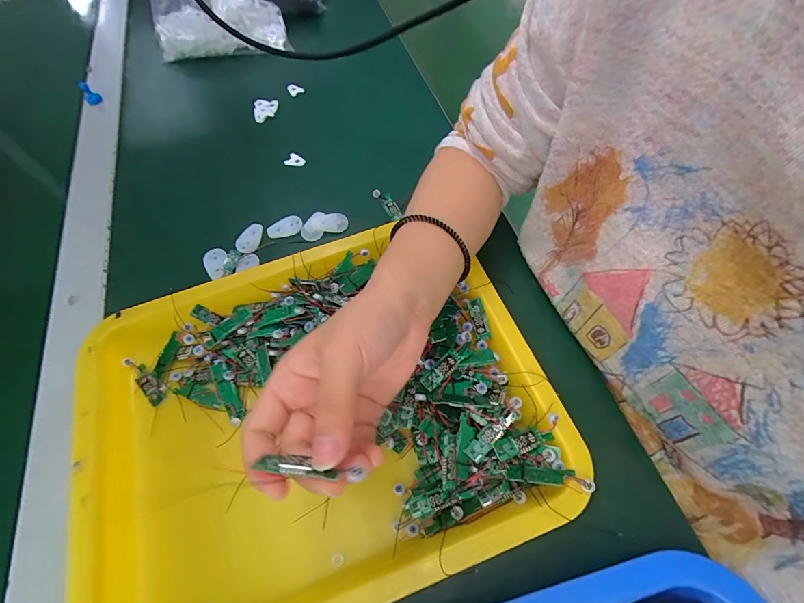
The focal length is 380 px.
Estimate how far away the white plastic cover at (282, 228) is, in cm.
39.3
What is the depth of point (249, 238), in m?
0.386
